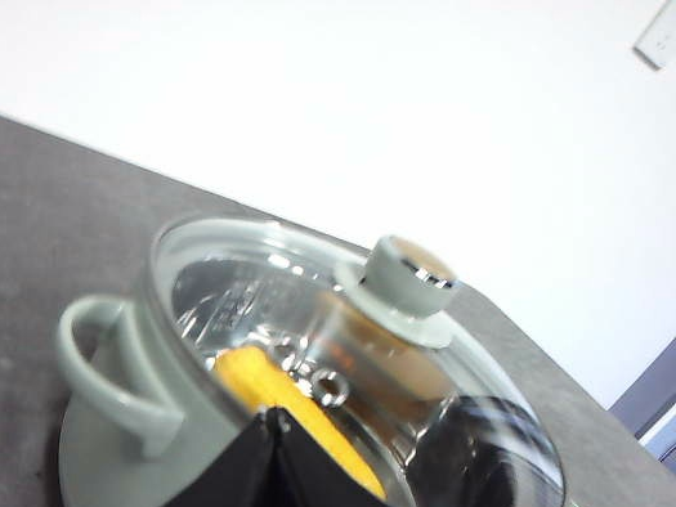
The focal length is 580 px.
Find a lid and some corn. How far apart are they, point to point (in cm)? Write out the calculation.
Lid: pixel (462, 457), depth ≈ 35.9 cm
Corn: pixel (245, 369), depth ≈ 33.5 cm
Gap across the image ≈ 14.3 cm
Depth gap = 35.9 - 33.5 = 2.4 cm
Straight-line distance = sqrt(gap across the image^2 + depth gap^2) = sqrt(14.3^2 + 2.4^2) = 14.5 cm
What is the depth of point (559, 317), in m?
1.351
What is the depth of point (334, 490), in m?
0.091
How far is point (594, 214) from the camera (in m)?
1.181
